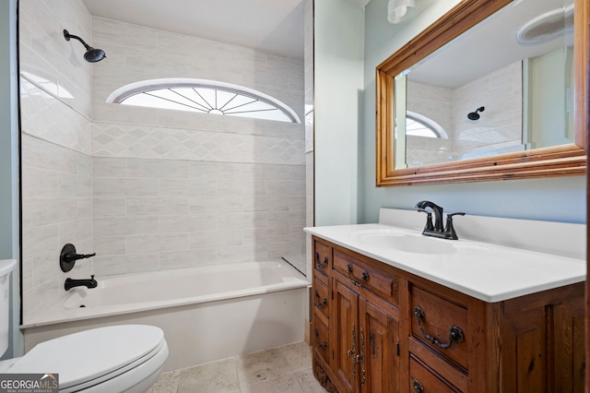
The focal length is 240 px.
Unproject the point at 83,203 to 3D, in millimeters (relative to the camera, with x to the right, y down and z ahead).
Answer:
(-1611, 53, 1812)

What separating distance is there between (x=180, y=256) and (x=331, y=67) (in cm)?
203

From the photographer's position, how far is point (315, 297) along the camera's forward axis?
4.57ft

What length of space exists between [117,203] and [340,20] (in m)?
2.29

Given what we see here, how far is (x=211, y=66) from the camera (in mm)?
2266

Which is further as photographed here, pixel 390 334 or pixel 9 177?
pixel 9 177

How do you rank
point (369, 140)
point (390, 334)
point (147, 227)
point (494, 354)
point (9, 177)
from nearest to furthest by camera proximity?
1. point (494, 354)
2. point (390, 334)
3. point (9, 177)
4. point (369, 140)
5. point (147, 227)

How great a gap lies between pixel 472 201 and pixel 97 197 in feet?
8.49

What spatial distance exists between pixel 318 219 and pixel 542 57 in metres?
1.30

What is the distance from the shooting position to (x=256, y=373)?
4.84ft

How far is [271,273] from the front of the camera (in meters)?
2.25

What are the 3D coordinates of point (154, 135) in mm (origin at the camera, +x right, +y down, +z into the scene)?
(-1239, -540, 2098)

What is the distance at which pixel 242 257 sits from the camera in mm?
2359

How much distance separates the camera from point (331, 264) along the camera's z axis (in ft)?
3.99

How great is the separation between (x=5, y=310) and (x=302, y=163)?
2.22 metres

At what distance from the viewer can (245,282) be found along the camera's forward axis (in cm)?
224

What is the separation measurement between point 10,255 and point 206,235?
3.98 ft

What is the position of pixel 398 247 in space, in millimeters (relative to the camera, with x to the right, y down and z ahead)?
(545, 269, 1251)

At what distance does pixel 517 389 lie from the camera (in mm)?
562

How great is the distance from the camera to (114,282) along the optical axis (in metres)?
1.89

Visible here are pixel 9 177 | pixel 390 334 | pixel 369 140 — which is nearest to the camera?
pixel 390 334

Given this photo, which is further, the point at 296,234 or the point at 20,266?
the point at 296,234
